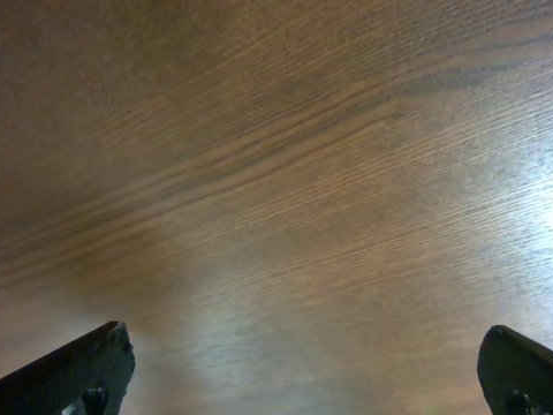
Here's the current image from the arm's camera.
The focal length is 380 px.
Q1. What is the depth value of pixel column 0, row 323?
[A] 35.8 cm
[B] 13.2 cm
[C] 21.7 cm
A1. [A]

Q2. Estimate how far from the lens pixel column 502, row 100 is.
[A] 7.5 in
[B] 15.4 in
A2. [A]

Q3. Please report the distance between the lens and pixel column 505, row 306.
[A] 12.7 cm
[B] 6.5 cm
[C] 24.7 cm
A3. [C]

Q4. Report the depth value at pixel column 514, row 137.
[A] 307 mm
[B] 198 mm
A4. [B]

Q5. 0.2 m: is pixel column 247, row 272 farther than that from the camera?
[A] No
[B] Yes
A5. [B]

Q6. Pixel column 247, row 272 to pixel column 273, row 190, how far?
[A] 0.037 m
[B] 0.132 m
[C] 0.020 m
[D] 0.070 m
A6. [D]

